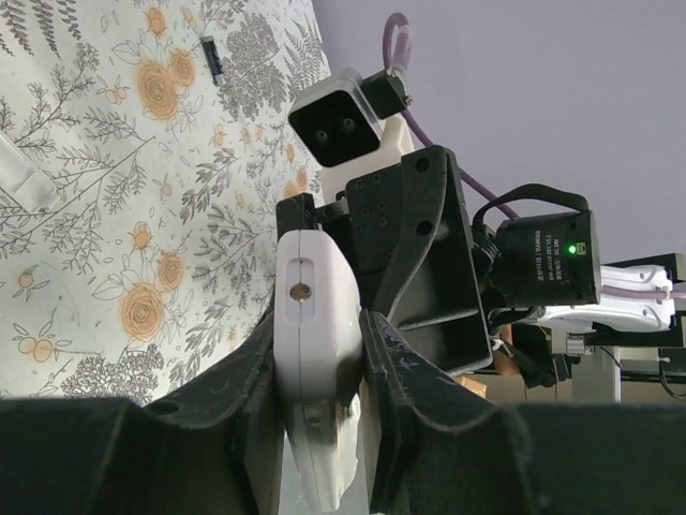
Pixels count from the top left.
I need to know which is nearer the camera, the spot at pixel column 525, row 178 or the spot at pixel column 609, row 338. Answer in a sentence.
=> The spot at pixel column 609, row 338 is closer.
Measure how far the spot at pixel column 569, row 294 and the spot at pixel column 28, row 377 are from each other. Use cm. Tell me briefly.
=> Around 31 cm, point to point.
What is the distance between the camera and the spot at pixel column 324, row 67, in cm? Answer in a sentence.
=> The depth is 66 cm.
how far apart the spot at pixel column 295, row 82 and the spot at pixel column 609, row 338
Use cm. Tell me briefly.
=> Roughly 47 cm in a straight line.
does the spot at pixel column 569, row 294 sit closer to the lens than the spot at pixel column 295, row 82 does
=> yes
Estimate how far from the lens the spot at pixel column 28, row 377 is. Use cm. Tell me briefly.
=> About 25 cm.
